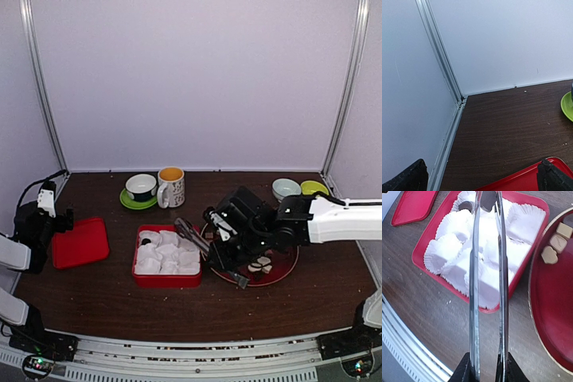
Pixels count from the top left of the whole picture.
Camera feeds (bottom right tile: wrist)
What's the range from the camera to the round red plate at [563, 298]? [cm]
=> Around 18.0 centimeters
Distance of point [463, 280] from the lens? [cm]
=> Around 24.3 centimeters
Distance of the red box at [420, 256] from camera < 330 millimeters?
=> Yep
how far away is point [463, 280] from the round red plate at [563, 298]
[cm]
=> Around 17.3 centimeters
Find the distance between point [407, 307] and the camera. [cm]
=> Around 30.0 centimeters
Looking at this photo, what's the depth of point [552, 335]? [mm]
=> Around 181 millimeters
